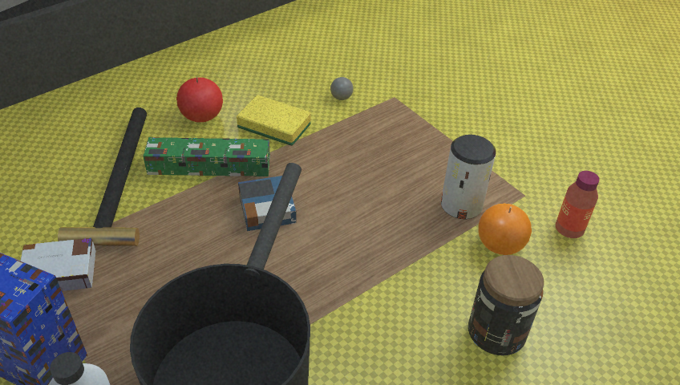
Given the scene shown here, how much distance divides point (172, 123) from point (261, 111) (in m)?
0.161

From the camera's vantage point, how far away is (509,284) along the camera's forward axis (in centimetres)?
83.0

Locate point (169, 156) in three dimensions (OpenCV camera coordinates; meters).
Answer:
(-0.271, -0.058, 1.098)

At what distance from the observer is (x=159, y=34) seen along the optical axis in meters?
1.369

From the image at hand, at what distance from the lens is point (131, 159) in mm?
1130

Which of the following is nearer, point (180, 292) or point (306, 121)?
point (180, 292)

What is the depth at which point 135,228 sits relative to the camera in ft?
3.291

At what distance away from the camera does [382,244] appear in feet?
3.379

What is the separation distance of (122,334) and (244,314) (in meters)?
0.162

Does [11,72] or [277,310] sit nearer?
[277,310]

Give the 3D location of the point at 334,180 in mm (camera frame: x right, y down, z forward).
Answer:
(-9, -20, 1129)

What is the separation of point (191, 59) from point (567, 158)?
0.740 m

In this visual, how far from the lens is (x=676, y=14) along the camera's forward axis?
1559 millimetres

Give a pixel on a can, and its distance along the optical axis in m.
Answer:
(467, 176), 1.005 m

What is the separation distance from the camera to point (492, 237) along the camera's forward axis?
3.228 ft

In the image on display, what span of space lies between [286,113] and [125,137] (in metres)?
0.275

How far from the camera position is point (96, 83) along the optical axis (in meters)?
1.306
